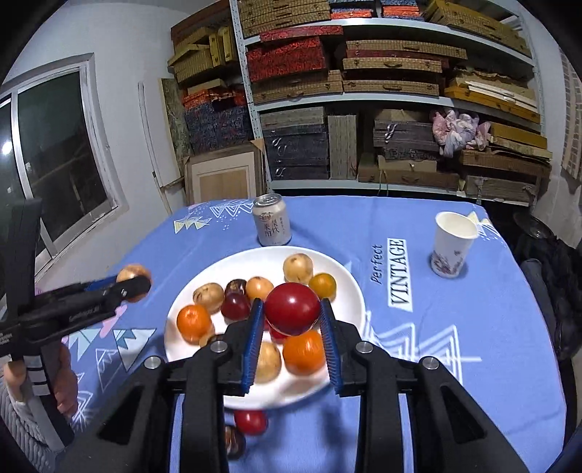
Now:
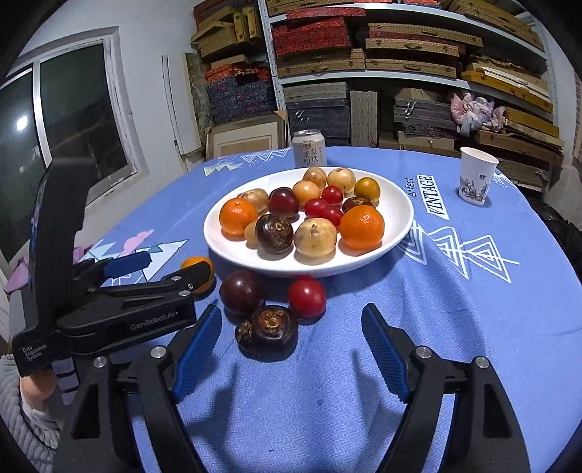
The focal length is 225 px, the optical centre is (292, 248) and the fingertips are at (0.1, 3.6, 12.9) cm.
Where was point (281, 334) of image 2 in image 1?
[229, 449]
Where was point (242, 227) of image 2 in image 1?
[198, 336]
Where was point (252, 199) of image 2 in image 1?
[207, 300]
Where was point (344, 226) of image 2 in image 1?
[286, 353]
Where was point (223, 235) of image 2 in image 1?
[181, 338]
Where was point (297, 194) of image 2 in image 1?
[250, 293]
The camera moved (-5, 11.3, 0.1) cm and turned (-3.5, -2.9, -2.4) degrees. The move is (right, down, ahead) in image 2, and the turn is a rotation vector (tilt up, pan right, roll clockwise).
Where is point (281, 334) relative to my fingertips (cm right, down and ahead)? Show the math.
Same point in image 1: (229, 449)
Lens distortion: too large to triangulate
Depth ≈ 15.0 cm
Right of the camera ≈ -0.8 cm
Down from the camera ≈ 6.1 cm
From the fingertips = (right, down, depth) - fingertips = (-0.8, 6.1, 15.0) - (0.1, 3.6, 12.9) = (-0.9, 2.5, 2.1) cm
Between the fingers? no
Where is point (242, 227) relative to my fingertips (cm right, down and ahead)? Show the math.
Same point in image 1: (198, 336)
Lens distortion: too large to triangulate
Depth ≈ 25.8 cm
Right of the camera ≈ -5.9 cm
Down from the camera ≈ -2.4 cm
From the fingertips = (right, down, depth) - fingertips = (-5.9, -2.4, 25.8) - (0.1, 3.6, 12.9) = (-6.0, -6.0, 12.9) cm
Between the fingers? no
